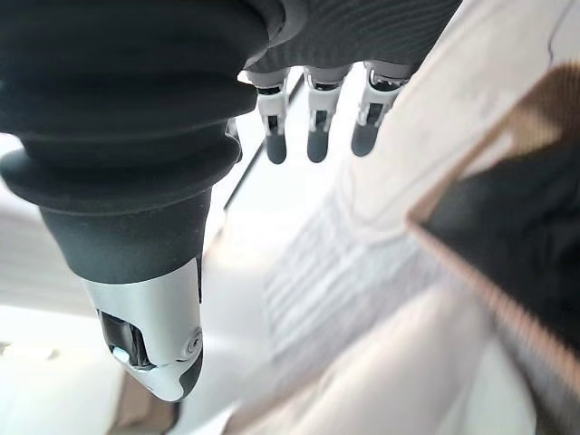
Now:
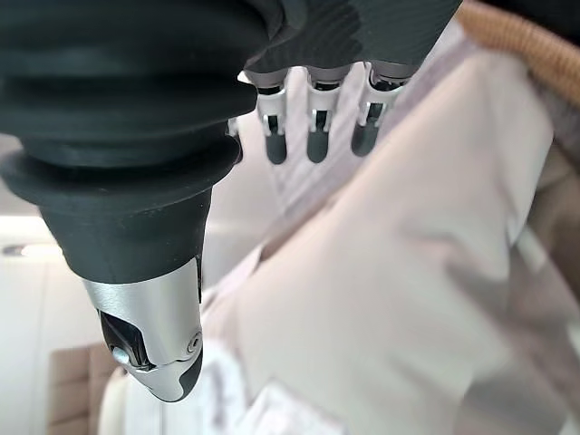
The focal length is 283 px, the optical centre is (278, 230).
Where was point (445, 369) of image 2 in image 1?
out of view
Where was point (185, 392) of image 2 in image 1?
on the gripper
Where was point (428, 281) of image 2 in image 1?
out of view
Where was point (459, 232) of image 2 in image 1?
out of view
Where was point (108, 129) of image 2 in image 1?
on the gripper
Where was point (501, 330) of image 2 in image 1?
out of view
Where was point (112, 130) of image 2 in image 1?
on the gripper
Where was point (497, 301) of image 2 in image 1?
out of view
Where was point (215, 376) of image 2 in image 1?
out of view
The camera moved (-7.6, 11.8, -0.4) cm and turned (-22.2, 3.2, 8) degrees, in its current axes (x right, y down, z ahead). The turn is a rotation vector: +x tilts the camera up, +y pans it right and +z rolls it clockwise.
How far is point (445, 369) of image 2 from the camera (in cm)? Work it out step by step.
Same point in image 1: out of view, so can't triangulate
Estimated depth ≈ 23.7 cm
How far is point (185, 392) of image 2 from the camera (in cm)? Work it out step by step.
Same point in image 1: it moves with the camera, so can't triangulate
Estimated depth ≈ 11.4 cm
